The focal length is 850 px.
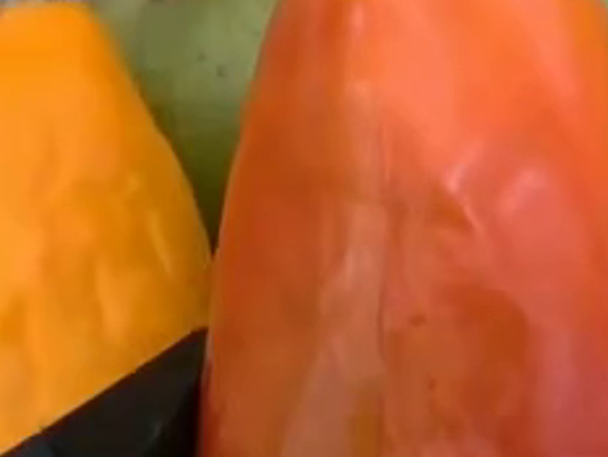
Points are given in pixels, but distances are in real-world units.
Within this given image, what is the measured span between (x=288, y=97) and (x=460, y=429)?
0.036 meters

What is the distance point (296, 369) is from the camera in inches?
2.92

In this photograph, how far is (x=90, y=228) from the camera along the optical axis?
12.5 centimetres

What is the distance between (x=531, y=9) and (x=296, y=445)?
0.047 meters

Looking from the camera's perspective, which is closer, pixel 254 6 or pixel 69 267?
pixel 69 267

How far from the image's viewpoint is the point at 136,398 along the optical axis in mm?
84

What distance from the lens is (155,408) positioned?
8.2 centimetres

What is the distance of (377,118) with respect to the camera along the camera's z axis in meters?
0.076

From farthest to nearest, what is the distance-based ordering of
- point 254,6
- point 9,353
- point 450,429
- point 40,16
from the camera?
point 254,6, point 40,16, point 9,353, point 450,429

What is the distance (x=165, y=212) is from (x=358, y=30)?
6.3cm

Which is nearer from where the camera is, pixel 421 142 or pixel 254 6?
pixel 421 142

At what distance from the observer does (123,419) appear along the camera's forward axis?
7.9 centimetres

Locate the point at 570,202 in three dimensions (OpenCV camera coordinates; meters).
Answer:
(0.024, -0.002, 0.075)

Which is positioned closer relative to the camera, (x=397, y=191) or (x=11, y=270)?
(x=397, y=191)

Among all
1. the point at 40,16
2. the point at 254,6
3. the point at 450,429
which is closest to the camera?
the point at 450,429

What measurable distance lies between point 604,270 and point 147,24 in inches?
4.85

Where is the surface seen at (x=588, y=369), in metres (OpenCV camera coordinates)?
(0.024, 0.012, 0.071)

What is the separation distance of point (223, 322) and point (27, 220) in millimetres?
53

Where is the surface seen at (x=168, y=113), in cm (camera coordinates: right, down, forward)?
(-2.6, -2.2, 16.3)

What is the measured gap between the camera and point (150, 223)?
0.428 feet

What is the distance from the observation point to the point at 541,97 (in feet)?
0.256

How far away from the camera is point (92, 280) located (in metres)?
0.122
